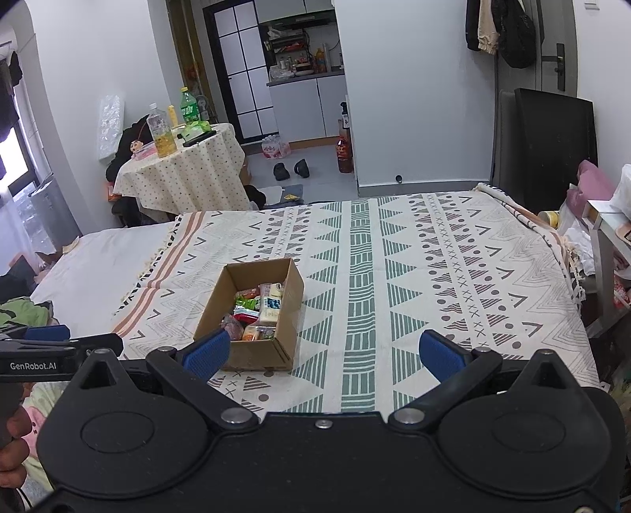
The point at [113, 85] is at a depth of 137.9cm.
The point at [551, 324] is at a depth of 41.9cm.
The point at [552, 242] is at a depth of 54.2cm.
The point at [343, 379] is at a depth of 45.7cm.
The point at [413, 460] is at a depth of 4.3cm.
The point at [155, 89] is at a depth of 147.1cm.
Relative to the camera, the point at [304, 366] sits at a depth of 48.7cm.
